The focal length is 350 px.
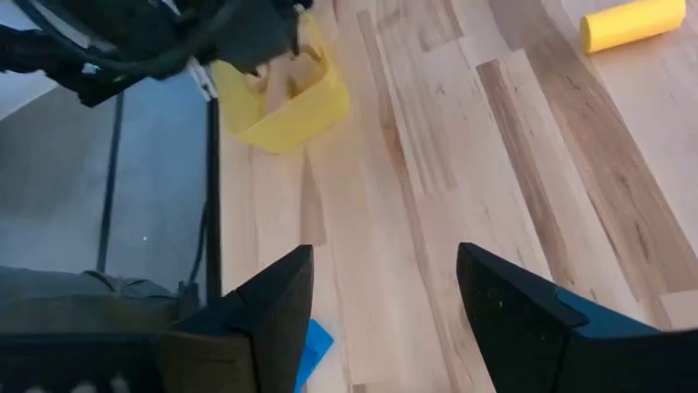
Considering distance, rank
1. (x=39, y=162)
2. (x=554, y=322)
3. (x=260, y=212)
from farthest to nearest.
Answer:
1. (x=39, y=162)
2. (x=260, y=212)
3. (x=554, y=322)

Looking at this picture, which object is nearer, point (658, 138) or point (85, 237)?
point (658, 138)

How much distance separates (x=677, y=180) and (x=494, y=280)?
0.266m

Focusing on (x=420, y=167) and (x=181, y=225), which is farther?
(x=181, y=225)

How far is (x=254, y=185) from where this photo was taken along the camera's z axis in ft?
1.349

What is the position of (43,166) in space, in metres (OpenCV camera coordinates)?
(-2.094, -0.209, 2.350)

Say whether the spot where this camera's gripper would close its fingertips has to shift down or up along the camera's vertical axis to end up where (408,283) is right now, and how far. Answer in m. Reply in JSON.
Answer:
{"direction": "down", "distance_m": 0.056}

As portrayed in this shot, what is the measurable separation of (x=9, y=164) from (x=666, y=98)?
357.9 cm

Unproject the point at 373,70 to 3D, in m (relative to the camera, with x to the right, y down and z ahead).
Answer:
(0.020, -0.141, 0.392)

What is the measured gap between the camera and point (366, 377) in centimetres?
29.8

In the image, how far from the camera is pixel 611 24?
0.280 metres

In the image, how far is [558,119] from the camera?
0.299 meters

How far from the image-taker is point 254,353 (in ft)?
0.202

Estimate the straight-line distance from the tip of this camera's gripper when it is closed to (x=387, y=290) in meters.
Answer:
0.214

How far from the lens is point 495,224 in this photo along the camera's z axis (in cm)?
29.4

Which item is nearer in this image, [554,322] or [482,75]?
[554,322]

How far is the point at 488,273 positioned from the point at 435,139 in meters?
0.267

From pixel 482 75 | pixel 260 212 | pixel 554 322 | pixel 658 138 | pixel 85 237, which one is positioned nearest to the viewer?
pixel 554 322

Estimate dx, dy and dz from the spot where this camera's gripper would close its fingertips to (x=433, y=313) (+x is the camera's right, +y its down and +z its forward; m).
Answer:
(0.053, 0.077, 0.183)

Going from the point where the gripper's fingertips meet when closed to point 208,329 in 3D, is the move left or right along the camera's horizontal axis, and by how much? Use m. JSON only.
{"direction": "left", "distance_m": 0.035}

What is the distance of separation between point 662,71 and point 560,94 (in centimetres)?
7.2

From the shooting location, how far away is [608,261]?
25.6 centimetres

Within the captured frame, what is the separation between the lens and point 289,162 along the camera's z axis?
1.314ft

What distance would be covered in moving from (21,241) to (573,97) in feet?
9.662

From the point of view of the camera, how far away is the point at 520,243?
0.925 feet

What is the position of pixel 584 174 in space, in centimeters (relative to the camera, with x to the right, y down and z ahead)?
(18.0, -1.9, 27.9)

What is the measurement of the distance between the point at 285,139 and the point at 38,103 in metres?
3.334
